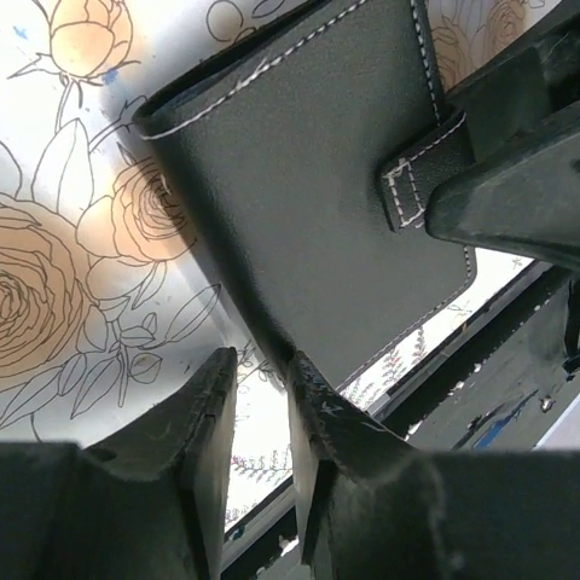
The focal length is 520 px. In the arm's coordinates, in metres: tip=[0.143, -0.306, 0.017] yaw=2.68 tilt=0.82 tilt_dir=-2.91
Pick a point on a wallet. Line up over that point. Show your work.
Wallet: pixel (305, 135)
Spot straight below the gripper: (259, 361)
Offset right in the image ≈ 0.003 m
Offset up in the image ≈ 0.063 m
Image right, in the arm's axes = (cos(yaw), sin(yaw)) = (cos(2.68), sin(2.68)) = (-0.895, 0.445)
Image up, in the arm's axes = (-sin(yaw), cos(yaw)) = (-0.445, -0.895)
Move = offset right × image right + offset up × image up = 0.003 × (-0.895, 0.445) + 0.063 × (-0.445, -0.895) = (-0.031, -0.055) m
New position = tip + move = (0.143, -0.306) + (-0.031, -0.055) = (0.112, -0.361) m
Distance to move = √((-0.031)² + (-0.055)²) = 0.063 m
Lined up to begin with (within 0.02 m)? 0.063 ≥ 0.02, so no
